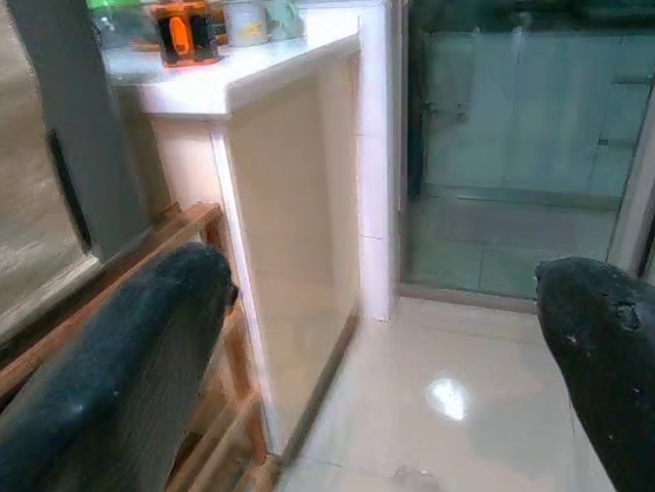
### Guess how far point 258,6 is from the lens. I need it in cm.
82.5cm.

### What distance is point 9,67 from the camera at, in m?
Estimated at 0.357m.

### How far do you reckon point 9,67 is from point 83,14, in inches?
They're about 3.8in apart.

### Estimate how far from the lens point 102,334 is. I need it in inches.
It's roughly 2.6in from the lens.

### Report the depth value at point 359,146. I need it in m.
0.985m from the camera.

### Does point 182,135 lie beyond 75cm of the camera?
No.

